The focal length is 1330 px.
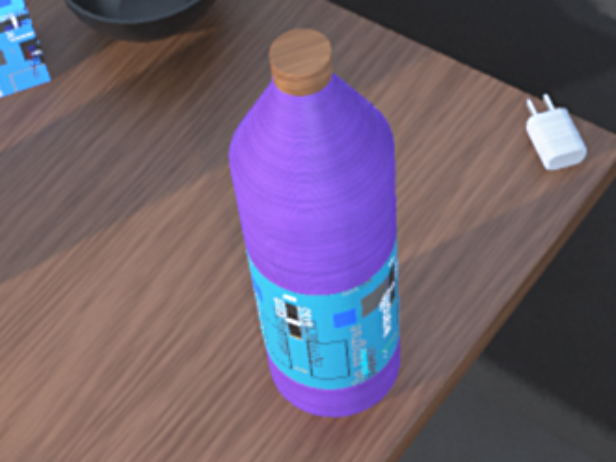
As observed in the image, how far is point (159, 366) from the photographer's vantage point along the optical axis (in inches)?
36.16

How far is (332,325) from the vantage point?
788 millimetres

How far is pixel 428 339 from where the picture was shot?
91.6 centimetres

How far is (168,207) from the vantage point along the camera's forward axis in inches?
39.11

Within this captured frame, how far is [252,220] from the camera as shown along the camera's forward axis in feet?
2.377

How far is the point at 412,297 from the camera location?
0.936 m

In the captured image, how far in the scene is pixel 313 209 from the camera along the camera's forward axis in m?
0.694

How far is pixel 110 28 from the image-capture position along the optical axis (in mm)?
1032

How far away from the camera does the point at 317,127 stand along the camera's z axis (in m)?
0.673
